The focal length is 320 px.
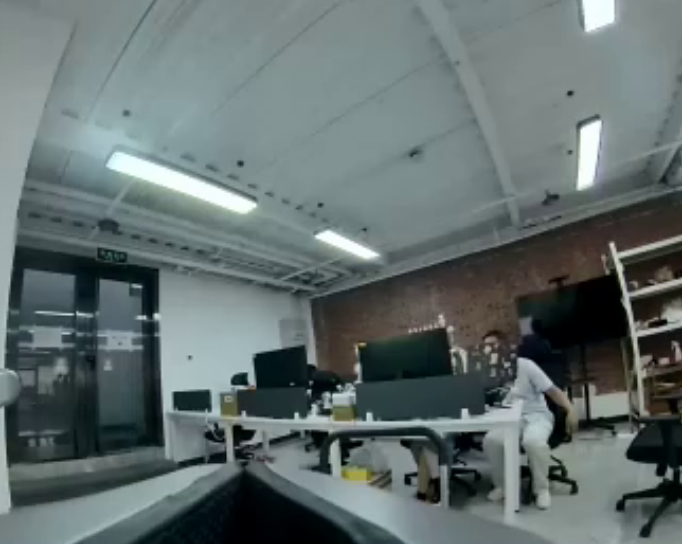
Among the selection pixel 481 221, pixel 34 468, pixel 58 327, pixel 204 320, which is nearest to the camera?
pixel 34 468

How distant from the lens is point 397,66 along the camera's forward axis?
6.231 feet

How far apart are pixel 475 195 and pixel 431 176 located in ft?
2.671

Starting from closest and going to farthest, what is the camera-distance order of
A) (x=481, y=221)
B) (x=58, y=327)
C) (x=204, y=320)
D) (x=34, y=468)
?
(x=34, y=468), (x=58, y=327), (x=204, y=320), (x=481, y=221)

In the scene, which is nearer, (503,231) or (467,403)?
(467,403)

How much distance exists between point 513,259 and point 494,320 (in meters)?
0.809

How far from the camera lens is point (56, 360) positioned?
2.242 m

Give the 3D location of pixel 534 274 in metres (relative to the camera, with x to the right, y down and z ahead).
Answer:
(2.444, -0.014, 3.966)

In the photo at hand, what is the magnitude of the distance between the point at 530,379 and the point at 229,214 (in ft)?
9.746

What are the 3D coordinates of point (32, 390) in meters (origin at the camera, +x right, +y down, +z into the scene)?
(-2.844, 1.088, 1.969)

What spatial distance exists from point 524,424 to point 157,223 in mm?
3410

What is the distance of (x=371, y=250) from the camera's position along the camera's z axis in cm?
385.6

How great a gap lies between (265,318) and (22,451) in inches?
142.43

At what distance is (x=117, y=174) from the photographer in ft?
6.942

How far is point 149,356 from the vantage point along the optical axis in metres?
3.111

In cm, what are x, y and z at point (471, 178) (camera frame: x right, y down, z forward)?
(136.9, -96.6, 336.4)

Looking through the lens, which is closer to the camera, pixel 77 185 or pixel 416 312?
pixel 77 185

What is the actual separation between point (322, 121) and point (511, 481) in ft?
8.327

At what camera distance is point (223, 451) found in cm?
348.7

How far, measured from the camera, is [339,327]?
5.144 meters

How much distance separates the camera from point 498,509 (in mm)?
1847

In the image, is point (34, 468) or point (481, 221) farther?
point (481, 221)

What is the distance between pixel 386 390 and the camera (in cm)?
189.5
